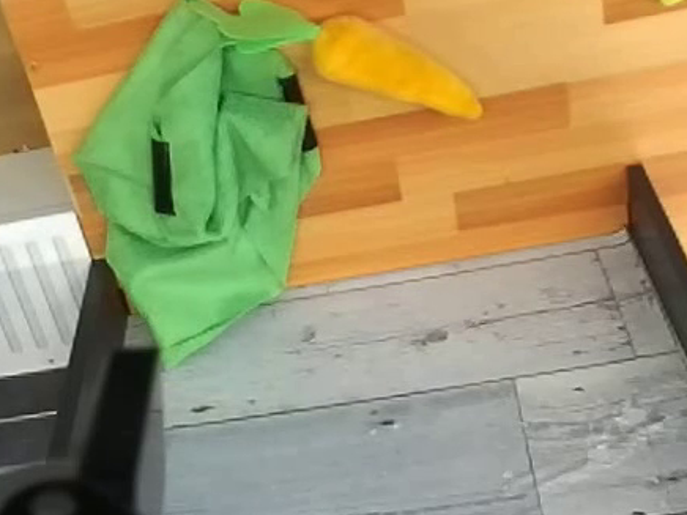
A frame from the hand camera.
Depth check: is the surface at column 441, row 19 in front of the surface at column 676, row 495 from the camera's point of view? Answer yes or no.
no

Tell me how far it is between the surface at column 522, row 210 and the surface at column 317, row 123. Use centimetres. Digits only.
13.9

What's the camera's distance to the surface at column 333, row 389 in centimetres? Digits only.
65.5

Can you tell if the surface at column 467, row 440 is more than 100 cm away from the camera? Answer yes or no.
no

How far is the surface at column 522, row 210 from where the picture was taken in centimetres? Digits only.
71.6

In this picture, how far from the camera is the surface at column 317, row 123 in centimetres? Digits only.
67.9

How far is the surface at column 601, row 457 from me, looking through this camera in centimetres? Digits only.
57.8

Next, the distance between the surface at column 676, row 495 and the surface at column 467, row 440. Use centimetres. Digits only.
10.8

